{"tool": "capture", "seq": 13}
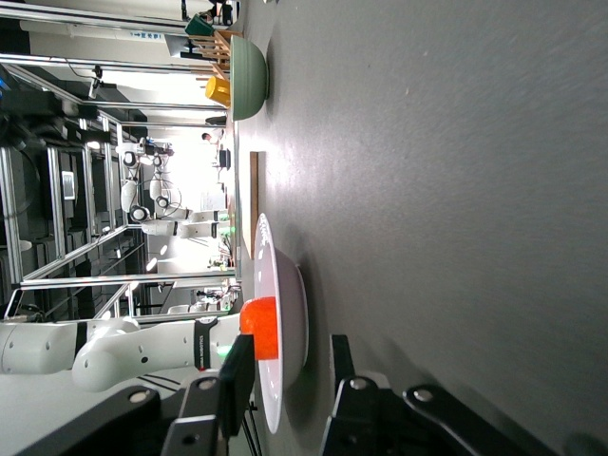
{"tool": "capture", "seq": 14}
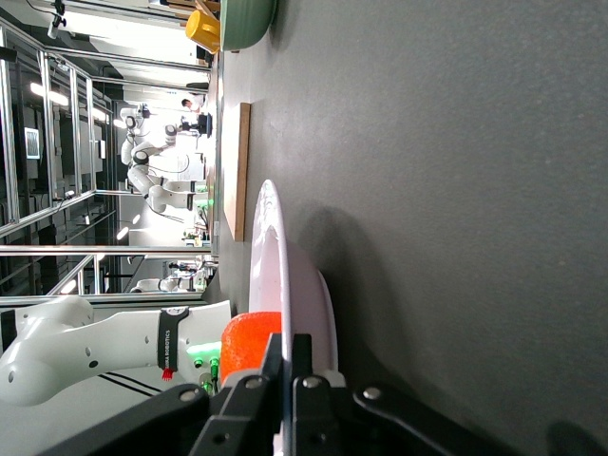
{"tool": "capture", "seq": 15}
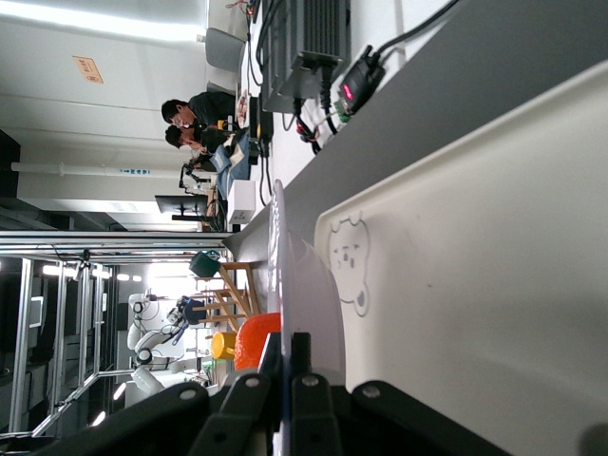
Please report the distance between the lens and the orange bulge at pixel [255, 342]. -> 23.0 cm.
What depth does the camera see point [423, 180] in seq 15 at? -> 25.6 cm.
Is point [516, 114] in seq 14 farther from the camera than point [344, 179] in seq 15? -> No.
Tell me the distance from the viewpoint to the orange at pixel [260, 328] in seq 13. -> 36.3 cm.
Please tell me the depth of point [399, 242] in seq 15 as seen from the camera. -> 28.7 cm.
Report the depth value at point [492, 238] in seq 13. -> 11.0 cm.
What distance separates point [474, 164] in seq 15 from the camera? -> 20.8 cm.
